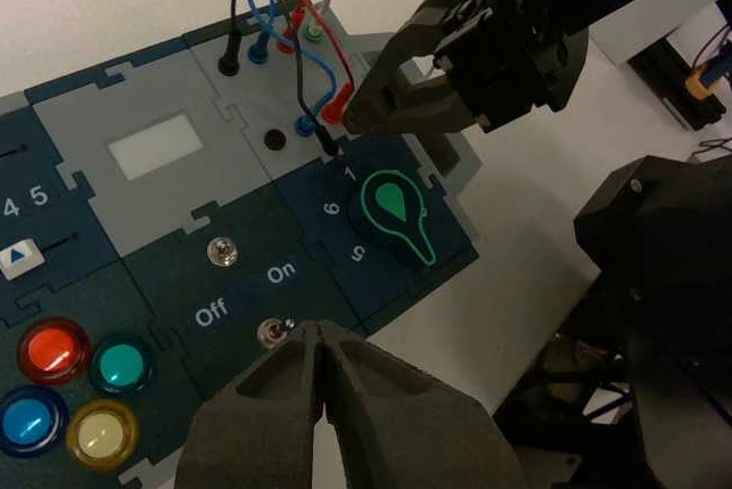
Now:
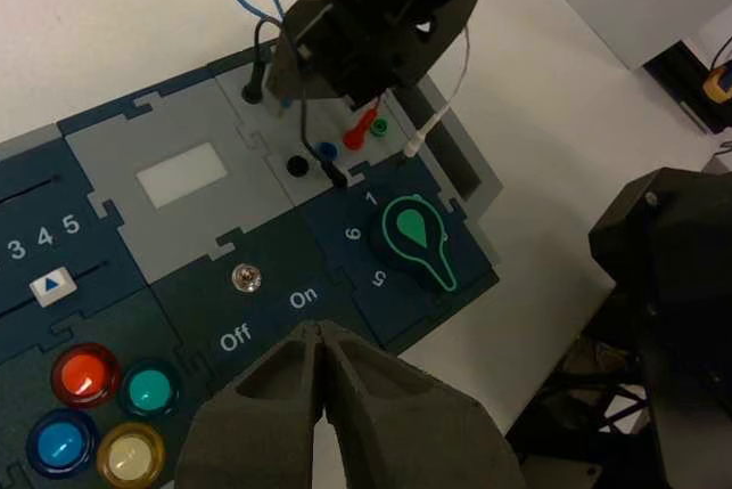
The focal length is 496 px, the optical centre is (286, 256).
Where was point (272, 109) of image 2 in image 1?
[249, 82]
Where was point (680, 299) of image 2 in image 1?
[655, 274]
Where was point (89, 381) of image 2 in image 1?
[58, 357]
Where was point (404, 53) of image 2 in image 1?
moved
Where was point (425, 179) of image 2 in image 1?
[404, 155]
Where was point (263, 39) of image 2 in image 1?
[239, 11]
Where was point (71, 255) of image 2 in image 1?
[38, 227]
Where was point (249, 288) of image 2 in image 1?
[225, 263]
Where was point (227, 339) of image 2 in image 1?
[202, 314]
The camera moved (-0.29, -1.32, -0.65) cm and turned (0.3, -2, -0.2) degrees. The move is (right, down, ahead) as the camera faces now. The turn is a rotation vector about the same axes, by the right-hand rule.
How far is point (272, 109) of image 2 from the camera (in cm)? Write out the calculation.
In image 1: (249, 82)
Lens distortion: small
Corrected for the turn = (249, 82) rotated by (-0.3, 2, 0.2) degrees = (267, 85)
Parallax in y = 85 - 109 = -24 px
Pixels from centre = 85 - 256 = -171 px
Depth = (focal length * move down - pixels from centre * move ahead) / parallax = (496 * (-1.32) - (-171) * (-0.65)) / (-24) = (-654.72 - 111.15) / (-24) = -765.87 / (-24) = 31.9 cm
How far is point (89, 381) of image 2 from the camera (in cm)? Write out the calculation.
In image 1: (58, 357)
Lens distortion: small
Corrected for the turn = (58, 357) rotated by (-0.3, 2, 0.2) degrees = (78, 357)
Parallax in y = 357 - 381 = -24 px
Pixels from centre = 357 - 256 = 101 px
Depth = (focal length * move down - pixels from centre * move ahead) / parallax = (496 * (-1.32) - 101 * (-0.65)) / (-24) = (-654.72 - (-65.65)) / (-24) = -589.07 / (-24) = 24.5 cm
